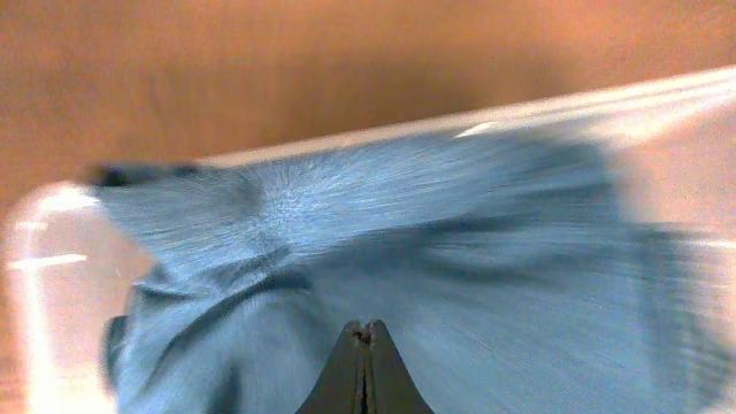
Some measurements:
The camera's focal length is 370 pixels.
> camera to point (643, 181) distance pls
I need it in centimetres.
31.1
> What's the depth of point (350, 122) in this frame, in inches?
12.4
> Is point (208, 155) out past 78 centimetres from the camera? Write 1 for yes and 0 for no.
0
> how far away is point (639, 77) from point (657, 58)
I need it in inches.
0.9
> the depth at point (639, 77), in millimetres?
320
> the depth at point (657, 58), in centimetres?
32.1
